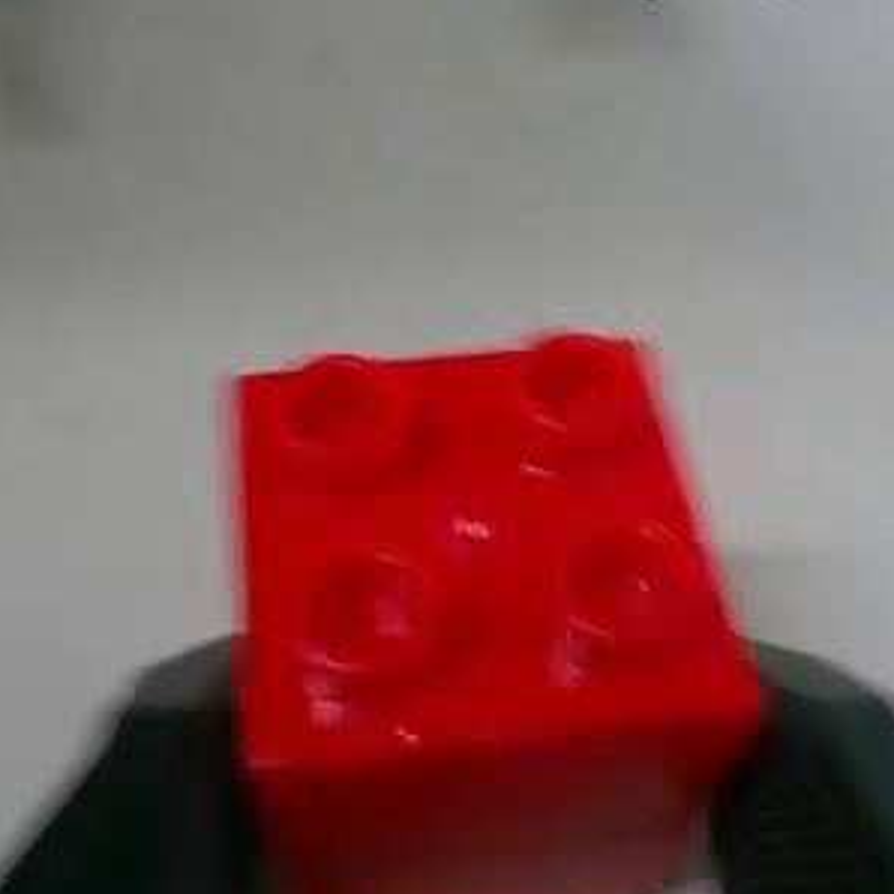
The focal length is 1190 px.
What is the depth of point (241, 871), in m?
0.083
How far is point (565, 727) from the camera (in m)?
0.073
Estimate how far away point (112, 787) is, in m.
0.075
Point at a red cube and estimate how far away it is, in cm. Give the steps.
Position in the image: (499, 670)
Opposite edges: (242, 658), (725, 605)
Size in the image = √((725 - 242)² + (658 - 605)²) = 486 px
Real size ≈ 3.1 cm
Depth = focal length · real size / size in the image = 1190 · 3.1 / 486 = 7.6 cm
